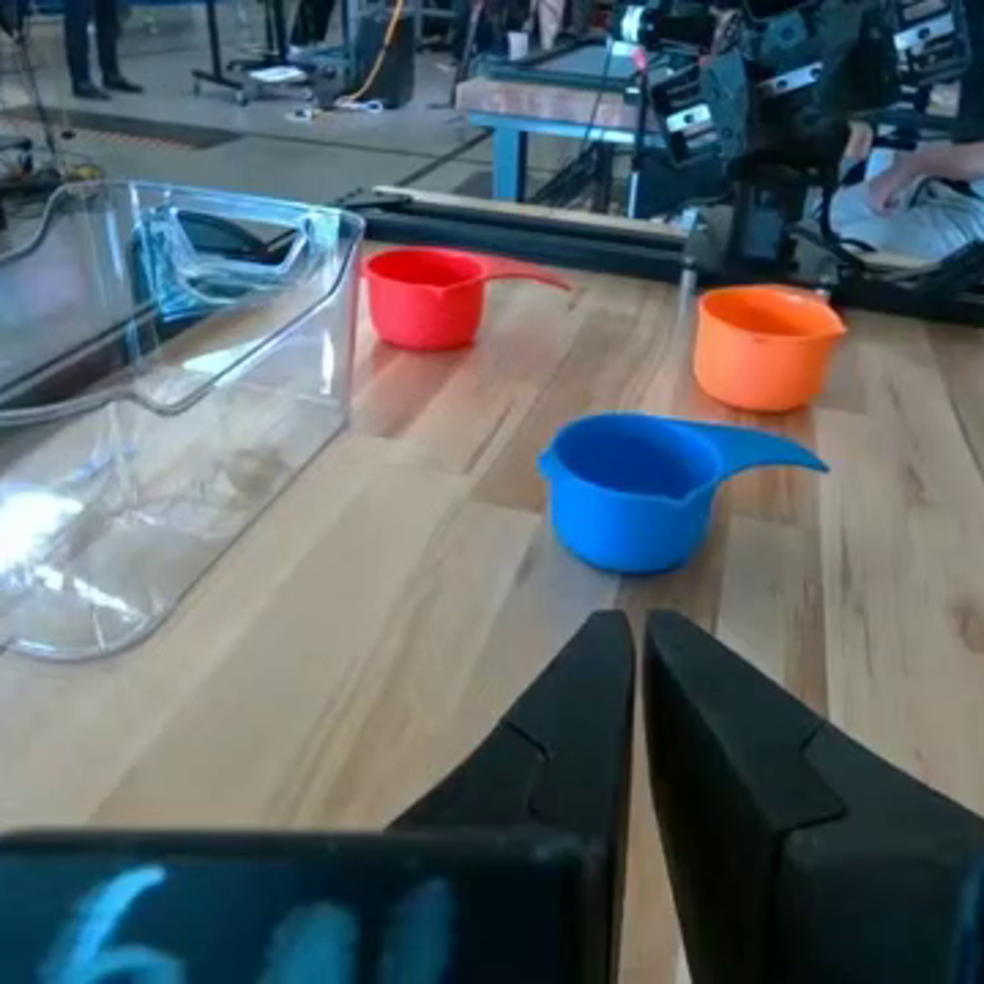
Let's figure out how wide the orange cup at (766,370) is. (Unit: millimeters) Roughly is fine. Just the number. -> 77
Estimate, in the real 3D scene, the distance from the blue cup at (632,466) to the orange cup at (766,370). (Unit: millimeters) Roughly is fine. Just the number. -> 134
